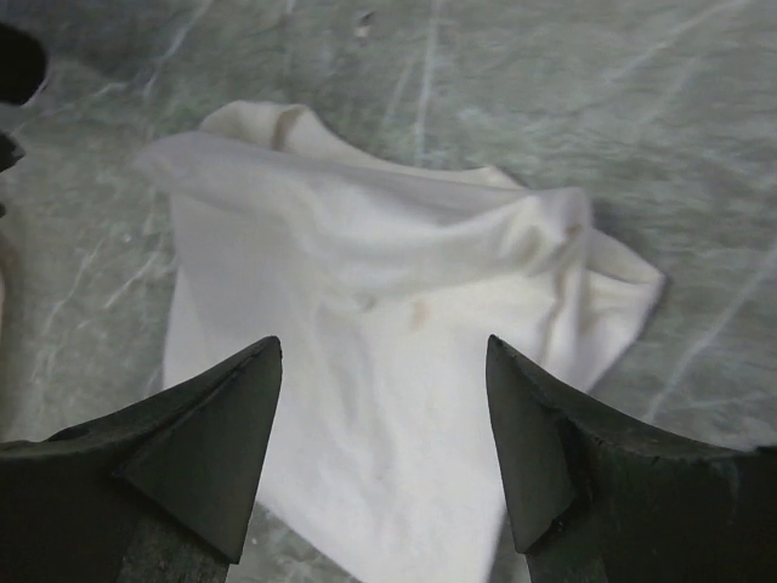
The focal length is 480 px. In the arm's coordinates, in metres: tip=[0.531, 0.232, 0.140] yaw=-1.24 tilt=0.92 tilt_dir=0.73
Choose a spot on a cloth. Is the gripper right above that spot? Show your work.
Cloth: at (384, 270)
Going straight down, the gripper lands at: (477, 317)
Gap right in the picture ≈ -0.041 m
Gap up in the picture ≈ 0.023 m
Picture right, in the arm's axes = (cos(yaw), sin(yaw)) = (cos(-1.24), sin(-1.24)) = (0.325, -0.946)
Picture up, in the arm's axes = (-sin(yaw), cos(yaw)) = (0.946, 0.325)
Move = gap right · picture right + gap up · picture up = -0.041 · (0.325, -0.946) + 0.023 · (0.946, 0.325) = (0.008, 0.046) m
Goal = tip + move = (0.531, 0.232) + (0.008, 0.046) = (0.539, 0.278) m
Distance to move = √(0.008² + 0.046²) = 0.047 m
Lined up (within 0.02 m)? 0.047 ≥ 0.02, so no
